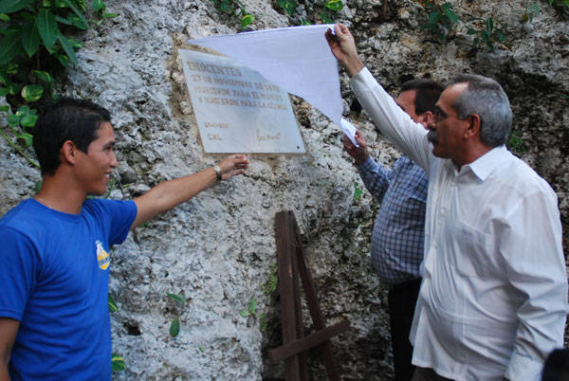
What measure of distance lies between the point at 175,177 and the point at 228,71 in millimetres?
804

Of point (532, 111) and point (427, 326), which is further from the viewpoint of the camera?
point (532, 111)

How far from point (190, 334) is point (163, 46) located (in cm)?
163

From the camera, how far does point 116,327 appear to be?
2.09 meters

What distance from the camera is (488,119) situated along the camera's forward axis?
194cm

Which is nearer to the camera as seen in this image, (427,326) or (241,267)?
(427,326)

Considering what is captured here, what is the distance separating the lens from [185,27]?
285 centimetres

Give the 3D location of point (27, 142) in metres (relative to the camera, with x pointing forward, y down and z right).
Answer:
(2.10, -0.22, -1.17)

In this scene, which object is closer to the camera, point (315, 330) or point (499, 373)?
point (499, 373)

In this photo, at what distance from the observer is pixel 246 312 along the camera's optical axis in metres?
2.49

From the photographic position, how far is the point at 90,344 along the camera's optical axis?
5.12 ft

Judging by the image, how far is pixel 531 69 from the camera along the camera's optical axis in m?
4.21

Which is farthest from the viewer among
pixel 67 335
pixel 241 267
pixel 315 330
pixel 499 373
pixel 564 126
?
pixel 564 126

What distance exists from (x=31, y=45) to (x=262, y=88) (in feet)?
4.40

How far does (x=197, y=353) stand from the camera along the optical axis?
2186mm

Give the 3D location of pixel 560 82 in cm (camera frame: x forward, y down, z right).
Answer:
(419, -98, 251)

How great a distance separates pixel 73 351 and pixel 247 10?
102 inches

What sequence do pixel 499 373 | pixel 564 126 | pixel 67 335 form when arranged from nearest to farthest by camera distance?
pixel 67 335 → pixel 499 373 → pixel 564 126

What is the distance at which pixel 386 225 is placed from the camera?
2613mm

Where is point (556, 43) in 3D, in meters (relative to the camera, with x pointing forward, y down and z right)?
(4.19, -1.34, 2.46)

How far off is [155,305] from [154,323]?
83 mm

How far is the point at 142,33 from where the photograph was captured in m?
2.71

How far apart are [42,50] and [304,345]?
2099mm
